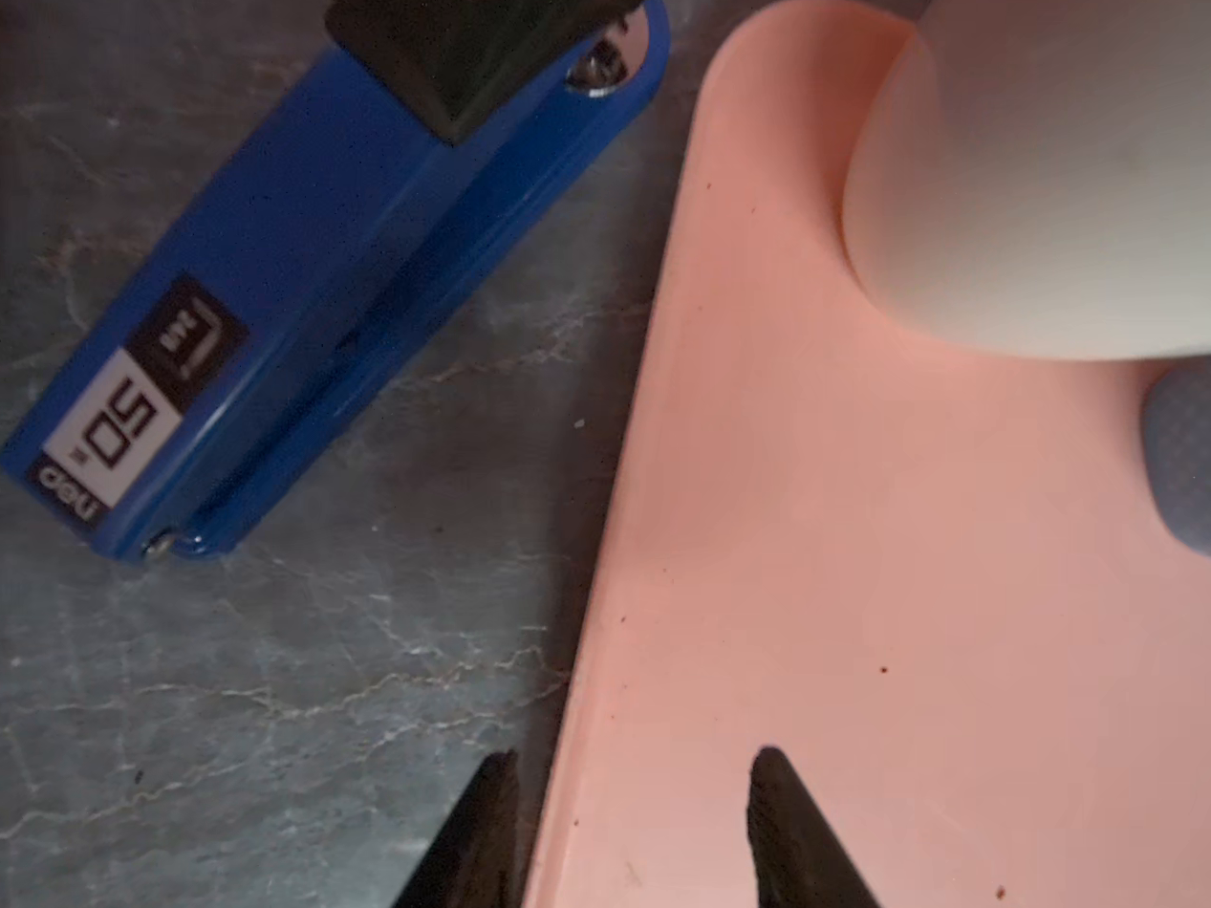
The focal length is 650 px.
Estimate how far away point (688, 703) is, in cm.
14.7
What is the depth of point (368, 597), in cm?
13.9
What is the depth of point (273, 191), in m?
0.10
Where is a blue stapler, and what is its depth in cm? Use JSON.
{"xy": [317, 276], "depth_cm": 9.9}
